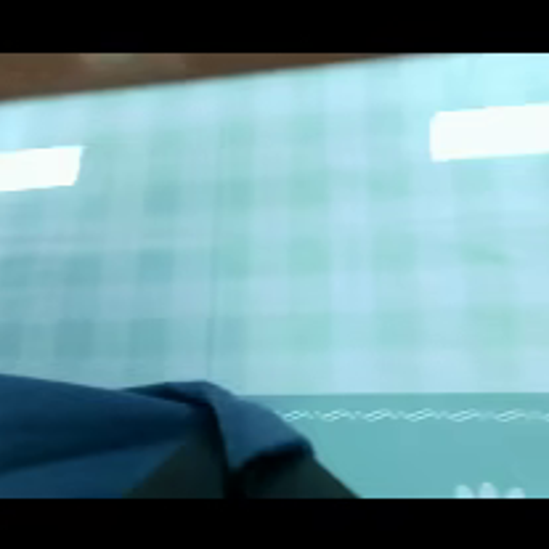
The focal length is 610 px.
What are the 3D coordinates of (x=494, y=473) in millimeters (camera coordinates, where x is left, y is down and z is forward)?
(-172, 156, 483)

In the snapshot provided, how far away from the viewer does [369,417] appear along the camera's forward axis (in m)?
0.515

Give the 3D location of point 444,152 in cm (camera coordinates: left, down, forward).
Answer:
(-16.3, -11.8, 61.0)

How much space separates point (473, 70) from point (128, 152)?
0.371 meters

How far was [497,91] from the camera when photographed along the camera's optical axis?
62.9 cm

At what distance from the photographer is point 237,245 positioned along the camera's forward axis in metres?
0.606

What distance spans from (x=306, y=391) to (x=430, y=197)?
22.1 centimetres

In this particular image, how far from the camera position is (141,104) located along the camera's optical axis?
0.696 meters

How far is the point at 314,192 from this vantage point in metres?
0.619

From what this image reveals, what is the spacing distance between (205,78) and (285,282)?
0.269 meters

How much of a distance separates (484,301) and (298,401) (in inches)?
7.26

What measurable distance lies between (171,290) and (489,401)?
30.6 cm

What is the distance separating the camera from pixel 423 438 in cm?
50.2

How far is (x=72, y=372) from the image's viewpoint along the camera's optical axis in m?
0.578

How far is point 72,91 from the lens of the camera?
28.25 inches

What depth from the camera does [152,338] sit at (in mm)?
580

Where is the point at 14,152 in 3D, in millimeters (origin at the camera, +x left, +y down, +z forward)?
(301, -142, 696)

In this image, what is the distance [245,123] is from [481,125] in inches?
9.35
